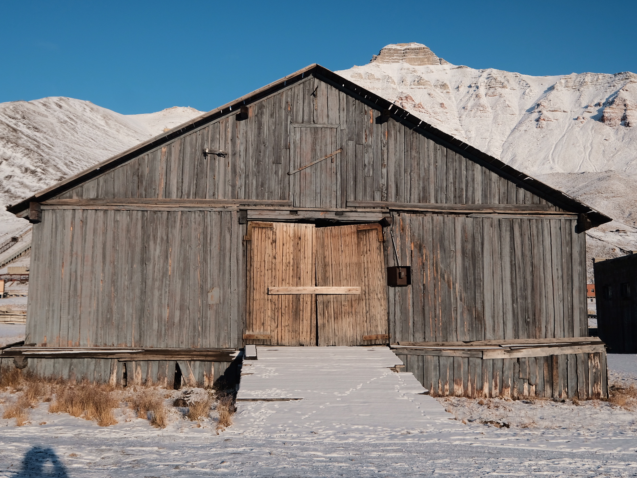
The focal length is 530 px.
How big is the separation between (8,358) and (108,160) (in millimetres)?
4463

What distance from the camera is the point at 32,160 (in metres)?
74.1

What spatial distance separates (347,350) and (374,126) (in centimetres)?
495

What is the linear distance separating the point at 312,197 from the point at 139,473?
725 centimetres

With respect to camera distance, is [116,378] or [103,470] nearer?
[103,470]

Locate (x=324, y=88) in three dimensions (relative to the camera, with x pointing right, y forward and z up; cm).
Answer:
(15, 1195, 337)

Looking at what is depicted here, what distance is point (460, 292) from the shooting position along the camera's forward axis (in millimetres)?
11714

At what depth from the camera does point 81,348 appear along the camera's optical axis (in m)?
10.9

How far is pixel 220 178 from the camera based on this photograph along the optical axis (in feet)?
37.3

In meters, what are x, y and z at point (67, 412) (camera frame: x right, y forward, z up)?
(-4.01, 8.52, -2.78)

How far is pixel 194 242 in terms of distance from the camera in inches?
443

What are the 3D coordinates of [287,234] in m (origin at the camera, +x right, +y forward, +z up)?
(-0.66, 11.52, 0.10)

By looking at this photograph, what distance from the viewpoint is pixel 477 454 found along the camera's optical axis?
6.13 meters

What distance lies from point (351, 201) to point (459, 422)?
5.55m

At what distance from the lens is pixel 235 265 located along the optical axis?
11.3m

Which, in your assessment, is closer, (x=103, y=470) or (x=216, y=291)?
(x=103, y=470)

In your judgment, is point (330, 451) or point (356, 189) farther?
point (356, 189)

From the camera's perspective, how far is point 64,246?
36.1 ft

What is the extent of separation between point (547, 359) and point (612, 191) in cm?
7404

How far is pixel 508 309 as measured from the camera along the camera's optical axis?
1182 cm

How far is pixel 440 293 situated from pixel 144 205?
6.62 m
